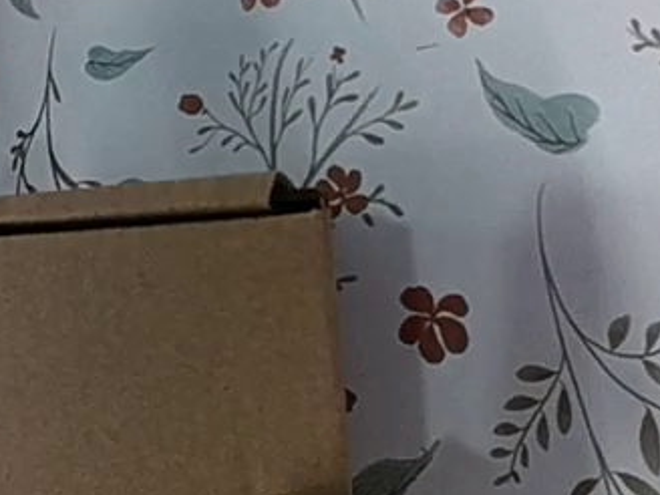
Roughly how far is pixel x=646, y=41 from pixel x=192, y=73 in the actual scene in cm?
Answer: 11.3 centimeters.
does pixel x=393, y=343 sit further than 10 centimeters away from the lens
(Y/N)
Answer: Y.
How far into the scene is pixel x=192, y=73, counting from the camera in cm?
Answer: 17.5 centimeters.
